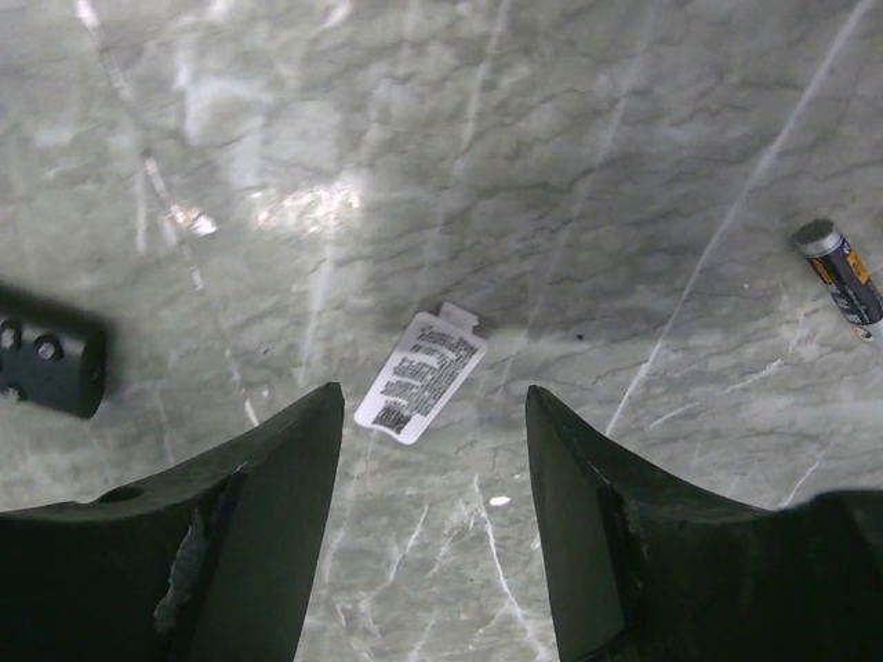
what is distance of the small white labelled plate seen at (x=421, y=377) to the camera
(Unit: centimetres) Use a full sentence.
Relative to the camera, the small white labelled plate seen at (x=421, y=377) sits at a depth of 17.9 centimetres.
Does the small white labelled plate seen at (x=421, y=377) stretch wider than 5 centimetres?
nope
